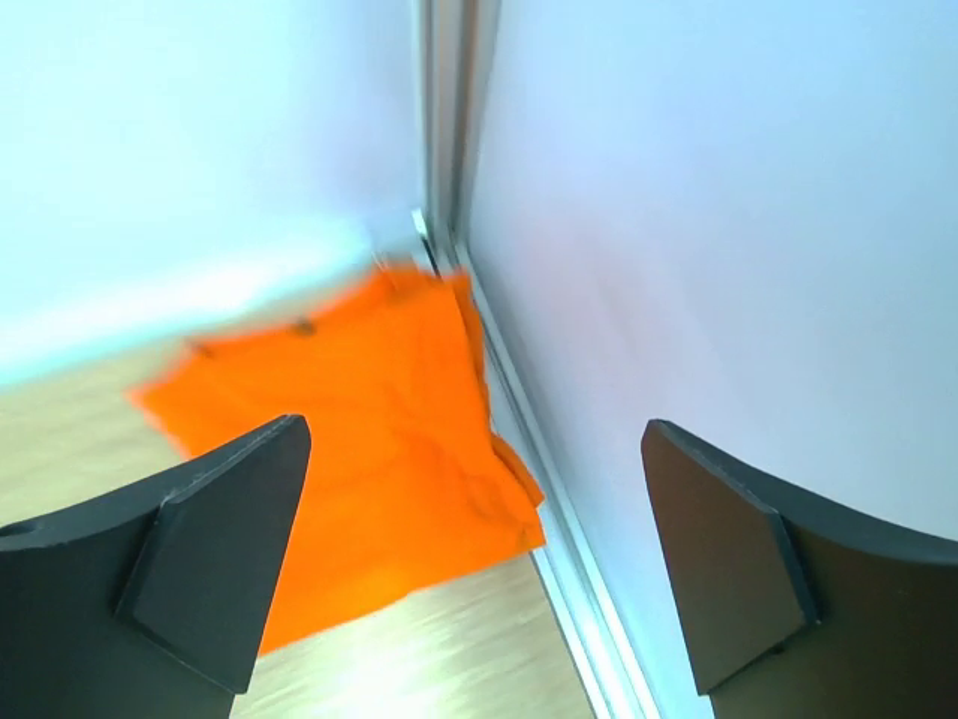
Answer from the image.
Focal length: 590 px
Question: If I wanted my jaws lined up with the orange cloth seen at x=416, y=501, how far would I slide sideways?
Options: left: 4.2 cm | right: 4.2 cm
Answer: left: 4.2 cm

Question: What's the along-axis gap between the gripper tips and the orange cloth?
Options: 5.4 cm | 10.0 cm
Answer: 10.0 cm

